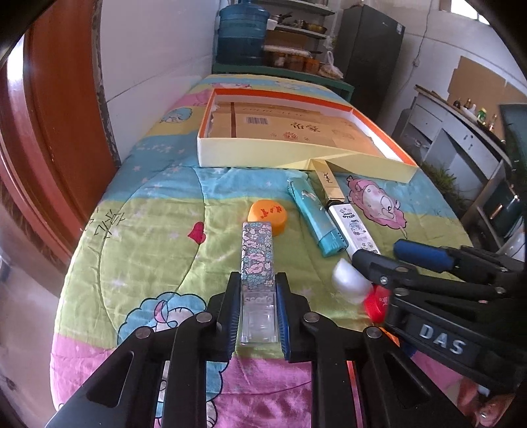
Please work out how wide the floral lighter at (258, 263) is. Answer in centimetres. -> 1.9 centimetres.
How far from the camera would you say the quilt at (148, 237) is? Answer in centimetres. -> 13.7 centimetres.
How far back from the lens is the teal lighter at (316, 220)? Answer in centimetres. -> 15.8 centimetres.
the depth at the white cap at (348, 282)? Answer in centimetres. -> 12.4 centimetres.
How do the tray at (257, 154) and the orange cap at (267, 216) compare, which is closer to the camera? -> The orange cap.
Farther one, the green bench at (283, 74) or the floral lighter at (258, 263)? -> The green bench.
